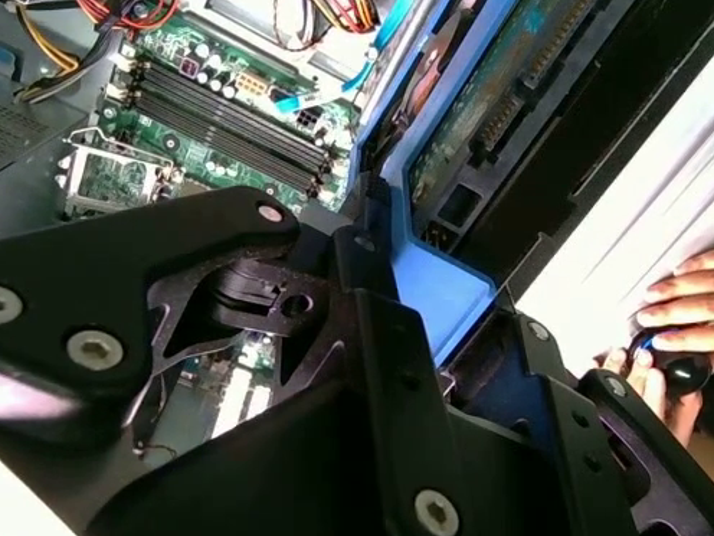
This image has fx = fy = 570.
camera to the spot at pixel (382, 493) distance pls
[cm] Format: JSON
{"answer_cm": 6.4}
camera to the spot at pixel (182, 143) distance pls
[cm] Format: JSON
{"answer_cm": 40.2}
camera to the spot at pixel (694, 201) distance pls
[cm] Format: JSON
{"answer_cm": 42.2}
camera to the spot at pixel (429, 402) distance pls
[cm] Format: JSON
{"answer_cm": 8.0}
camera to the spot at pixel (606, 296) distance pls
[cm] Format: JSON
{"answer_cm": 47.0}
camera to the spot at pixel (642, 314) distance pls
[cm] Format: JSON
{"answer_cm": 45.8}
